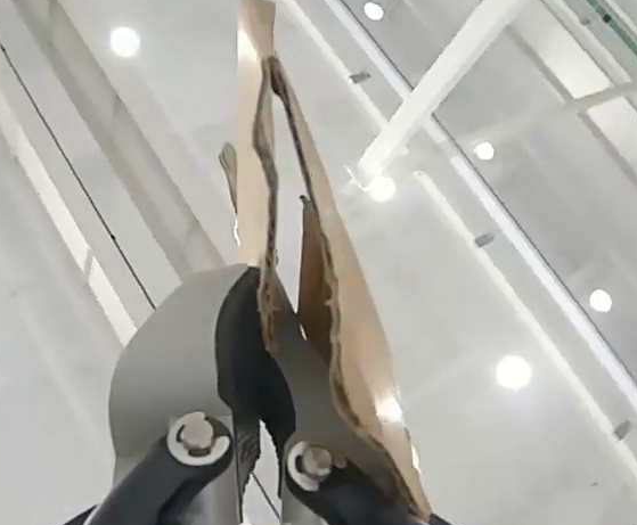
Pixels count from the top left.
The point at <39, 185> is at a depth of six hundred fourteen centimetres.
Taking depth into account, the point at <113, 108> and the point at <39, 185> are one hundred forty-five centimetres apart.
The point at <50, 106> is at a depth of seven hundred three centimetres.
